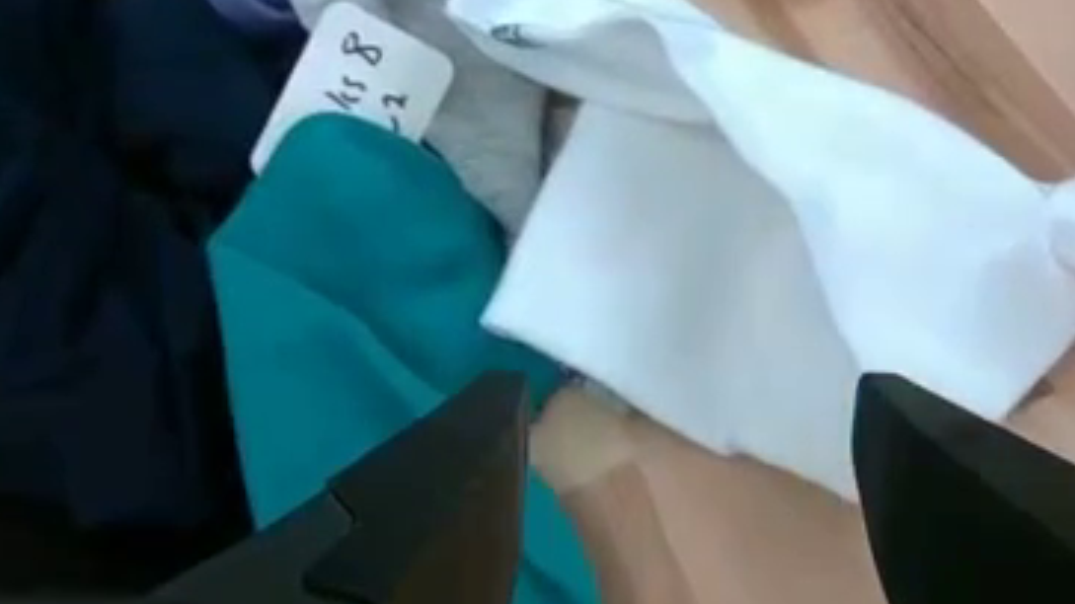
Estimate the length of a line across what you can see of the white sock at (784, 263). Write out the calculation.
Actual size ≈ 8.4 cm
Endpoints: (705, 446), (863, 83)
Size in pixels = √((863 − 705)² + (446 − 83)²) = 396 px
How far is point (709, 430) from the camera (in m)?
0.208
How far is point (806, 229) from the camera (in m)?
0.180
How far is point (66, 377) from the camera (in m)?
0.201
